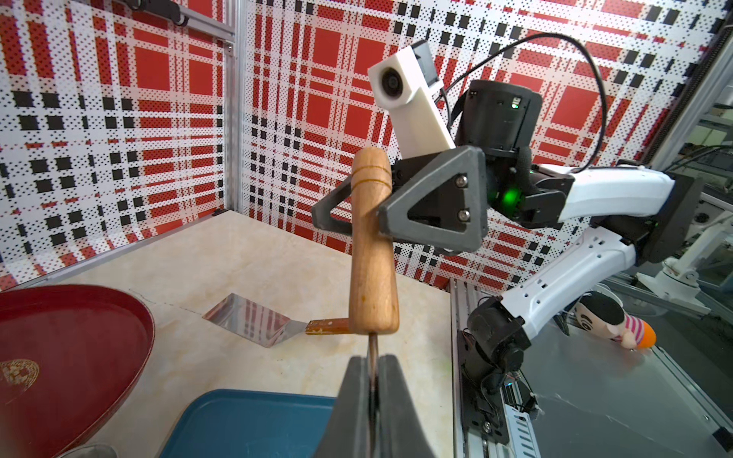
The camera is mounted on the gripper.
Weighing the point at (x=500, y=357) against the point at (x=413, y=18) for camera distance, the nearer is the point at (x=500, y=357).
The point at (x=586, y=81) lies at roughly 552 mm from the camera.
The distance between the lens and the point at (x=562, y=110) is 579 mm.
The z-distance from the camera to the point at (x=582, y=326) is 688 mm.
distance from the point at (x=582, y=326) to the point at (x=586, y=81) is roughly 572 mm
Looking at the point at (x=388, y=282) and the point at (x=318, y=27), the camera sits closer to the point at (x=388, y=282).
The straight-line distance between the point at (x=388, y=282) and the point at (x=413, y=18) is 673 mm.
